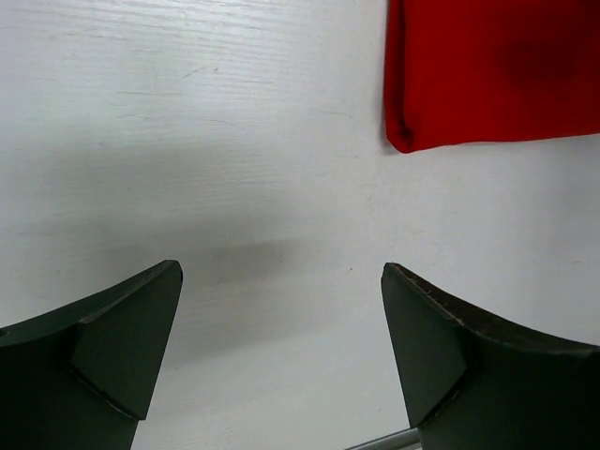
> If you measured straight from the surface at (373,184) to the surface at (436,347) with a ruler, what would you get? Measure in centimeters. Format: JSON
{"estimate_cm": 15.3}
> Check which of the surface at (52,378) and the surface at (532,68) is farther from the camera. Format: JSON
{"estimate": "surface at (532,68)"}
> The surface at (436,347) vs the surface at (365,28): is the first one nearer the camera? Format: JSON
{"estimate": true}
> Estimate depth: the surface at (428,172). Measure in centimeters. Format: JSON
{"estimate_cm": 24.5}
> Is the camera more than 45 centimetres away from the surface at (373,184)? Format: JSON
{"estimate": false}
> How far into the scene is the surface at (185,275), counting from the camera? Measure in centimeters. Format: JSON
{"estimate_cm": 21.2}
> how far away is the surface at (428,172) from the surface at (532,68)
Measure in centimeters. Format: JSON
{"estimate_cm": 9.6}
